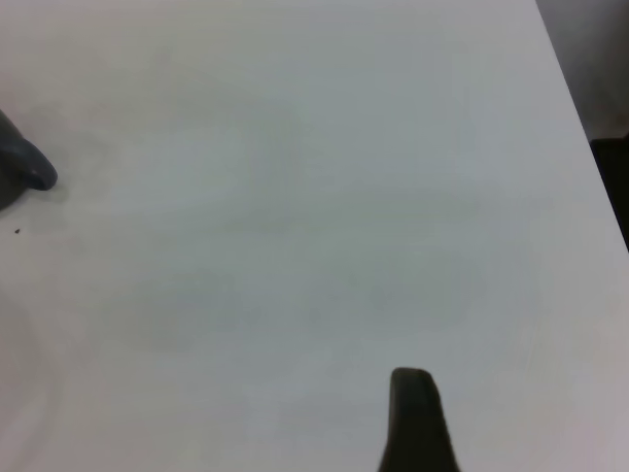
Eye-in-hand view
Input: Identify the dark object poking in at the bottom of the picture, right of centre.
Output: It looks like a dark, rounded finger of the gripper.
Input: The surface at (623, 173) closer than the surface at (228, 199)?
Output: No
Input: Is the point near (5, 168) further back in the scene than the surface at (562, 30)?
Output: No
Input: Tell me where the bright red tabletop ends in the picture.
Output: The tabletop is pale grey-white, not red; its edge is on the right.
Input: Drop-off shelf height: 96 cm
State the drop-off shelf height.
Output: 96 cm
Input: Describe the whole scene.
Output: A pale, mostly bare surface fills most of the view, with its slanted edge on the right and a darker area beyond it. Dark, rounded gripper-like parts poke in at the left edge and the bottom, and there is a small dark speck near the left side.
